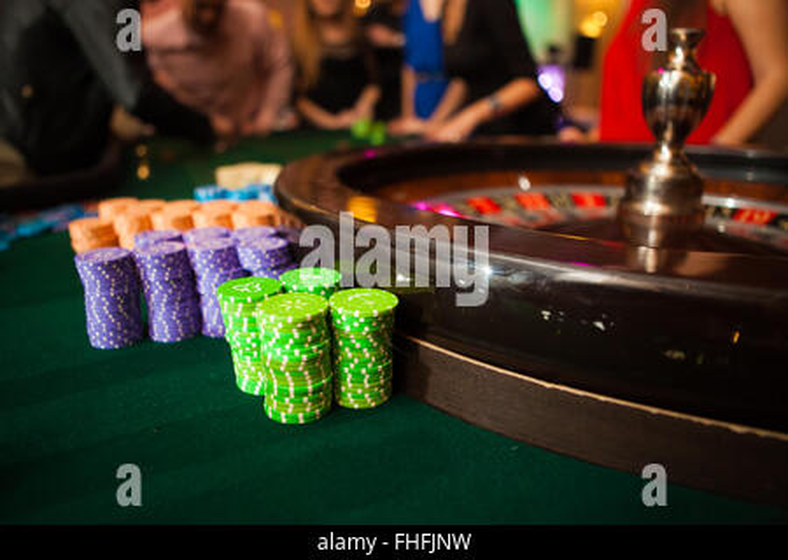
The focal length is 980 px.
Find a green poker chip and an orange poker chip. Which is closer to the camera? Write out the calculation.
Green poker chip: at (363, 303), depth: about 58.4 cm
Orange poker chip: at (91, 233), depth: about 78.1 cm
Comparison: 58.4 < 78.1
Closer: green poker chip
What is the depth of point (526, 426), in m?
0.562
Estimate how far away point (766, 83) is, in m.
0.997
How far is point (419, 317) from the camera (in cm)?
59.4
